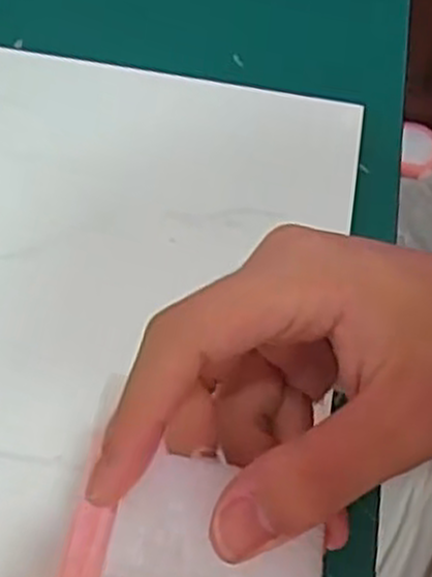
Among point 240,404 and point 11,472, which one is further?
point 11,472

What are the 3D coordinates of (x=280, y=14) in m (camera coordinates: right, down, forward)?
(0.042, -0.181, 0.524)

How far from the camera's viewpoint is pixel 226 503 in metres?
0.200

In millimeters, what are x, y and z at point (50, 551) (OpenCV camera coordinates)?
(-62, 98, 337)

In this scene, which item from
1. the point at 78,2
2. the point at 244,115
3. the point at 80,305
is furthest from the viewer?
the point at 78,2

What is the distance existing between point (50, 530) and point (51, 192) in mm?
157

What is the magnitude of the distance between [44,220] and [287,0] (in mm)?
239

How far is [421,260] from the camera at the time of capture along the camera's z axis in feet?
0.775

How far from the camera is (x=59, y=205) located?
0.405 meters

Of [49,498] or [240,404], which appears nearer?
[240,404]

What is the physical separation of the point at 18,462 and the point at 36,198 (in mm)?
128

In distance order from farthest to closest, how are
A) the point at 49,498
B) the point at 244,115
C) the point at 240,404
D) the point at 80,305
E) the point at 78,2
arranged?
1. the point at 78,2
2. the point at 244,115
3. the point at 80,305
4. the point at 49,498
5. the point at 240,404

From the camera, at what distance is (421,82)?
1.279 m

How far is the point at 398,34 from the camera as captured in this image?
0.529 meters

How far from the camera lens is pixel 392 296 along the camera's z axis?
0.716ft

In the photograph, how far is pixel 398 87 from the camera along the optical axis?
524 millimetres

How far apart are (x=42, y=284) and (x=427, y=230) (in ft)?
3.440

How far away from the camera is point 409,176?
137.0cm

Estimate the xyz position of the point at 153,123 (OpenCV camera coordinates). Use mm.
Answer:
(-33, -87, 429)

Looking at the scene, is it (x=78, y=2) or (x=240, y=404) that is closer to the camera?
(x=240, y=404)

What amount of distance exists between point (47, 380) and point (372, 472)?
0.638 ft

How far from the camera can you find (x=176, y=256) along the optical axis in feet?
1.280

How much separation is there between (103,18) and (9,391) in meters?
0.263
